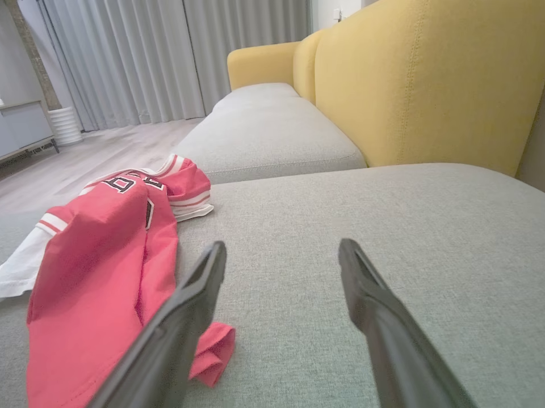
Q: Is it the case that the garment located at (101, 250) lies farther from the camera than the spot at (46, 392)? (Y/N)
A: Y.
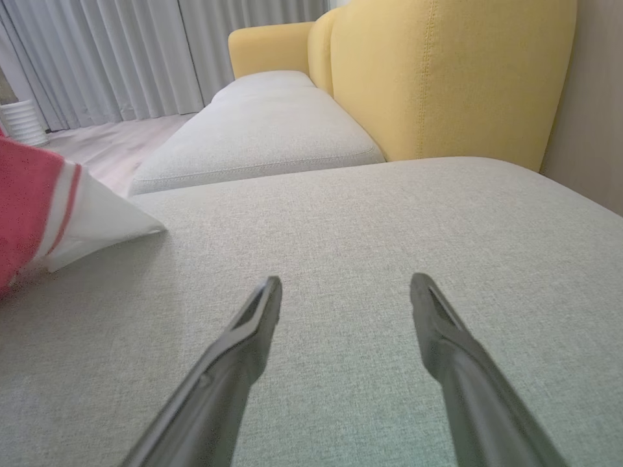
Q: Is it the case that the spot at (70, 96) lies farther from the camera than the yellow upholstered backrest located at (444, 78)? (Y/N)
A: Y.
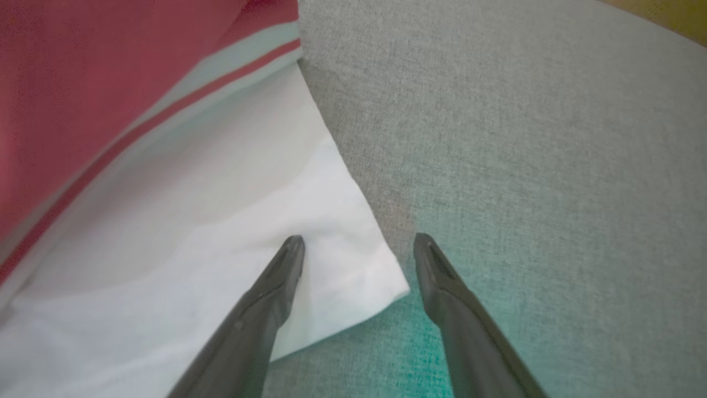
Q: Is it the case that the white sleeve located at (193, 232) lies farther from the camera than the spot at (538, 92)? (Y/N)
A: N.
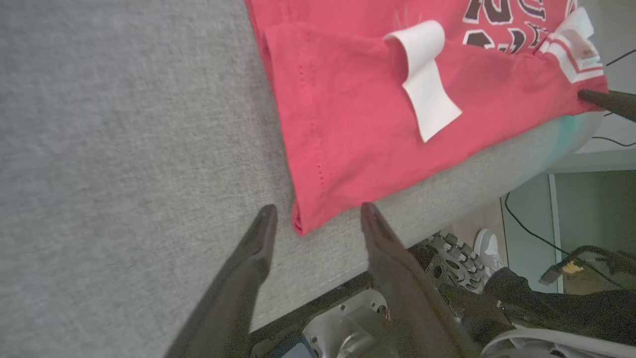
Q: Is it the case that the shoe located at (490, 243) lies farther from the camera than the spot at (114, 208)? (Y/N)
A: Y.
